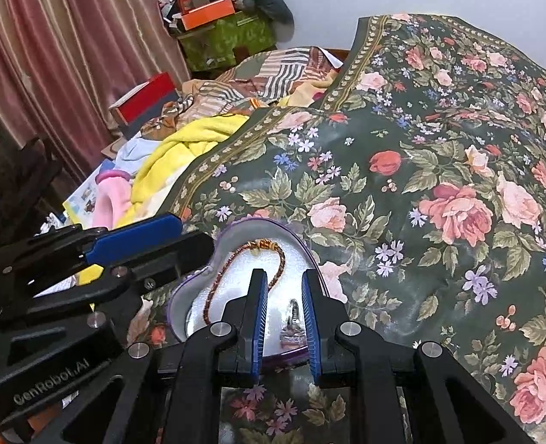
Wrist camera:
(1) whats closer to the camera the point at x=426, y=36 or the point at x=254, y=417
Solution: The point at x=254, y=417
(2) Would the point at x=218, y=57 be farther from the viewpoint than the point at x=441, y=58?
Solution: Yes
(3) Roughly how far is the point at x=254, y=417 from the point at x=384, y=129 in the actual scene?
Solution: 26.7 centimetres
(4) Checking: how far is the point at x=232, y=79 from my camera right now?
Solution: 91.4 centimetres
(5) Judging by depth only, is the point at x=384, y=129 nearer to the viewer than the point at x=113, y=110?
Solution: Yes
